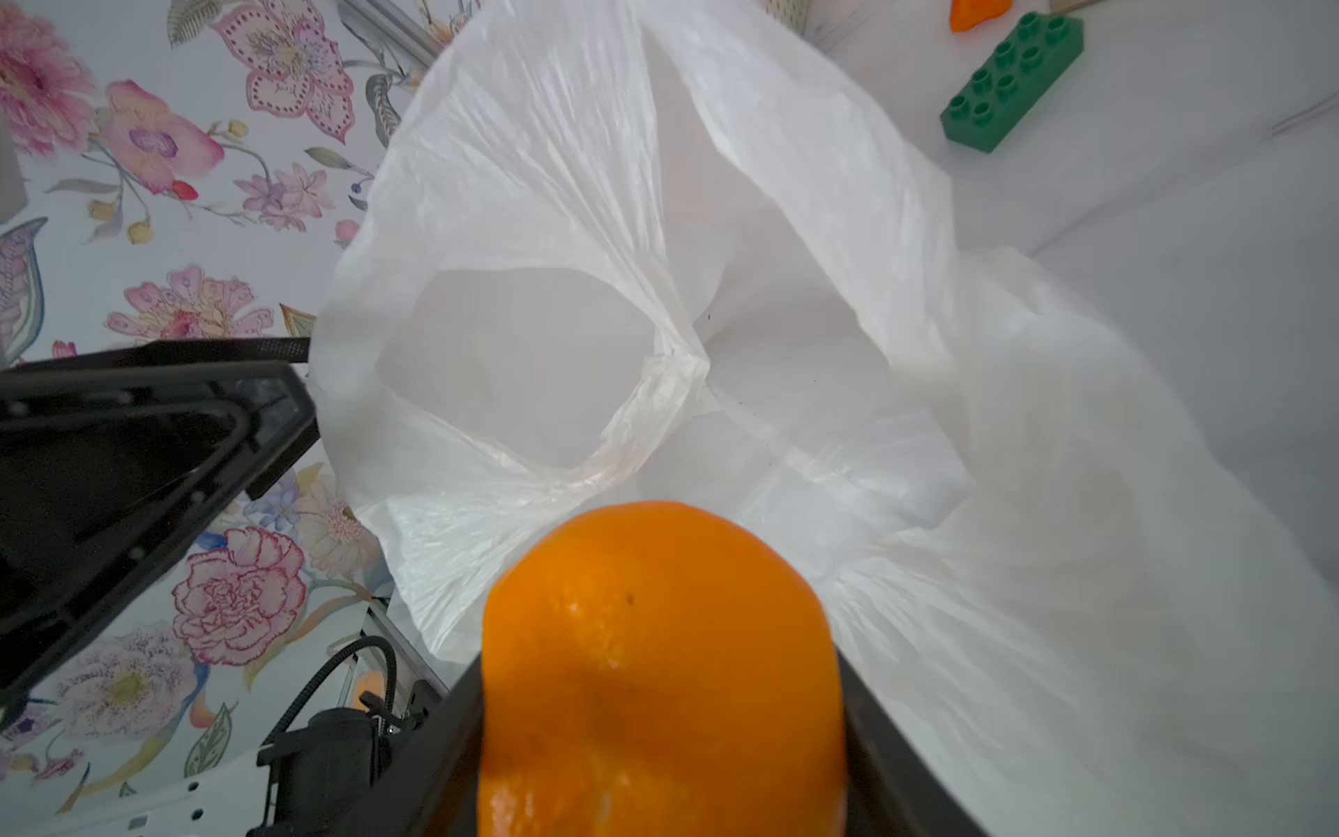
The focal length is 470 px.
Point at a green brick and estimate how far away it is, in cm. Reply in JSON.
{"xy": [1043, 44], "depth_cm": 25.5}
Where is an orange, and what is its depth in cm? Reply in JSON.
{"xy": [662, 687], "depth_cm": 6.5}
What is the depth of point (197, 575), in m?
0.557
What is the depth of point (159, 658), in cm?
53.9
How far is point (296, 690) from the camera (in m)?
0.630
